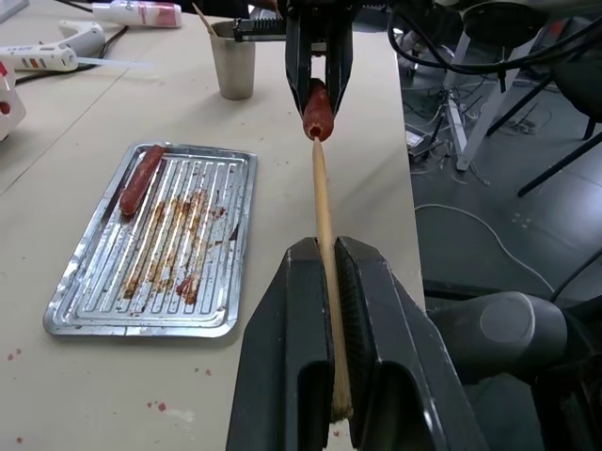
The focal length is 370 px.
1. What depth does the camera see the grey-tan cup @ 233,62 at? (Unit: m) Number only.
0.461
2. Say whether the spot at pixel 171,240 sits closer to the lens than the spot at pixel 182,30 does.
yes
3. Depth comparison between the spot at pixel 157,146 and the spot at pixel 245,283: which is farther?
spot at pixel 157,146
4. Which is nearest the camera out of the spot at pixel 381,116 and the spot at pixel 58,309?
spot at pixel 58,309
